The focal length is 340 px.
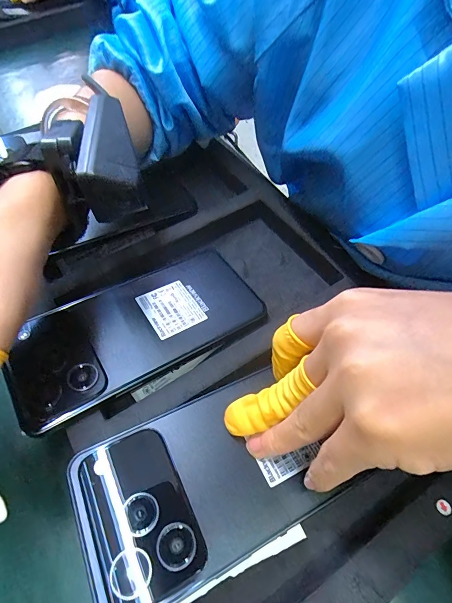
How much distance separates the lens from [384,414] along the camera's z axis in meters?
0.10

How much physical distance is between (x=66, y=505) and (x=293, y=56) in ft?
0.98

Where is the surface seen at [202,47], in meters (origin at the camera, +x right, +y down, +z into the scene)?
(-0.016, -0.169, 0.228)

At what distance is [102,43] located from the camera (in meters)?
0.24

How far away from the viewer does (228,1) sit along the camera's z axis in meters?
0.20

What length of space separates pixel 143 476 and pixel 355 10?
253 mm

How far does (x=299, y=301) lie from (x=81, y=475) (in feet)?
0.57

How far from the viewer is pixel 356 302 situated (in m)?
0.14

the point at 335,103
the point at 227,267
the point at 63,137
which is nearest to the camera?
the point at 63,137

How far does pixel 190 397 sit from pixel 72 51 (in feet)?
2.34

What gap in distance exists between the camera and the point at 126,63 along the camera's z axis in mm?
238

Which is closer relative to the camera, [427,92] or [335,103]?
[427,92]

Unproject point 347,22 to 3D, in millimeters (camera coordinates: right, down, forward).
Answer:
(61, -141, 175)

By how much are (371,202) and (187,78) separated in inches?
6.31

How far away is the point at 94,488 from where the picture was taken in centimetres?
15.9

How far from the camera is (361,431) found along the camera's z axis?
4.29 inches

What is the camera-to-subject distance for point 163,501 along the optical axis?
158 millimetres

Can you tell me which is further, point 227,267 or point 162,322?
point 227,267

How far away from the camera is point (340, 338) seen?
0.12m

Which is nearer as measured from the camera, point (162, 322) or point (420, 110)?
point (420, 110)

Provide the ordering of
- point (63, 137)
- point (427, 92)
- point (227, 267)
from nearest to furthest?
1. point (427, 92)
2. point (63, 137)
3. point (227, 267)

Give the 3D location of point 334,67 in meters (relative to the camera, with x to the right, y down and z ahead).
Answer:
(0.059, -0.127, 0.187)

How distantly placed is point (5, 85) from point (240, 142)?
0.40 m
